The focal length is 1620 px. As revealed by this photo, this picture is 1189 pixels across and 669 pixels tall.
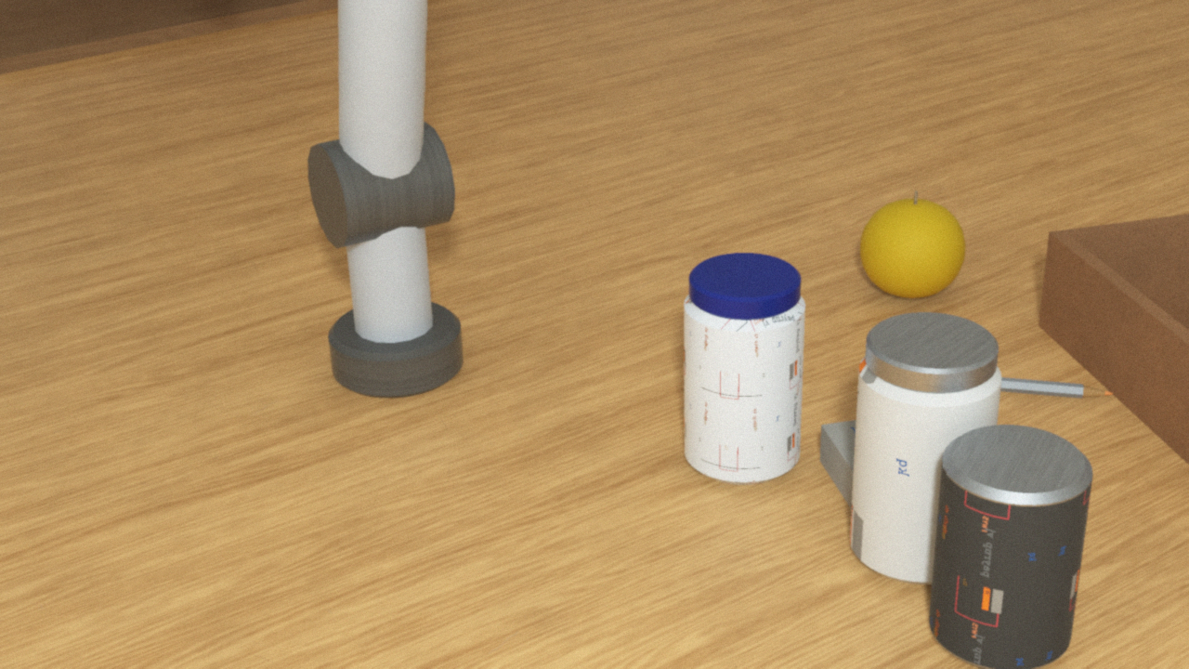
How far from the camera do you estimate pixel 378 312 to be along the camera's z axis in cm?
110.1

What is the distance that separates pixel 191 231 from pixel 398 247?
369 mm

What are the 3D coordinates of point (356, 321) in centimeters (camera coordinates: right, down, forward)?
(-16.5, -0.9, 112.1)

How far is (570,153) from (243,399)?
507 millimetres

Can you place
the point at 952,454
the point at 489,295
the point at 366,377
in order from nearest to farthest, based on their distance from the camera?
the point at 952,454 → the point at 366,377 → the point at 489,295

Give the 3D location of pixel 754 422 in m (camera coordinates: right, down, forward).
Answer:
(0.097, 0.053, 0.976)

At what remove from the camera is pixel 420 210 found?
3.514 feet

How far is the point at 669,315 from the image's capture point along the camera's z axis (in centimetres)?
121.4

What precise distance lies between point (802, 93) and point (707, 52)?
17.1 cm

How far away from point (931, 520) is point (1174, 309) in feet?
1.36

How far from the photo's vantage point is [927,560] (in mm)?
892

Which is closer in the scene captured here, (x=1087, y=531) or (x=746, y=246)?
(x=1087, y=531)

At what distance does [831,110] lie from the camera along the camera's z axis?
1.61m

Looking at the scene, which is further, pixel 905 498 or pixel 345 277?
pixel 345 277

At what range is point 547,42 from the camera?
1838mm

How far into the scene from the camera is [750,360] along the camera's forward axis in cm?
95.6

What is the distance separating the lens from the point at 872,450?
880mm
